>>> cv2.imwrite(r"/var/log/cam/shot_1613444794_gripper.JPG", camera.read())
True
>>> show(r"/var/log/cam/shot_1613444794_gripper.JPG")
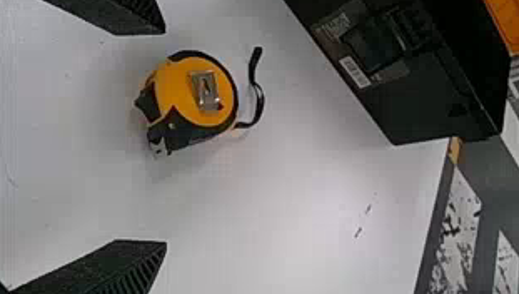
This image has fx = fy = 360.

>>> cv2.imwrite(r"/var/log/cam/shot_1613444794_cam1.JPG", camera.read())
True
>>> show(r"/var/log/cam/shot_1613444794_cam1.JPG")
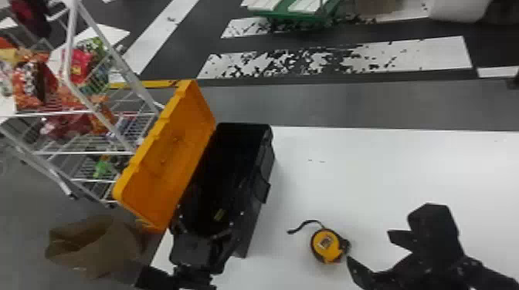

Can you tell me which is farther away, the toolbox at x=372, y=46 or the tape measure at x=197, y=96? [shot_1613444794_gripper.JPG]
toolbox
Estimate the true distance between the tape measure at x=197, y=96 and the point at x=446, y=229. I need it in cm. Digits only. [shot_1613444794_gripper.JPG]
214.3
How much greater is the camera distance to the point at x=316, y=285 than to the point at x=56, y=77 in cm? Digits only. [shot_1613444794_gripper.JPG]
11.0
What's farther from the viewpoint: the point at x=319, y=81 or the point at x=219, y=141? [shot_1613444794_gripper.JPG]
point at x=319, y=81
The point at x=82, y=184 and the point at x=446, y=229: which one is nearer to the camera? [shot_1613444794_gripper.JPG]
point at x=82, y=184
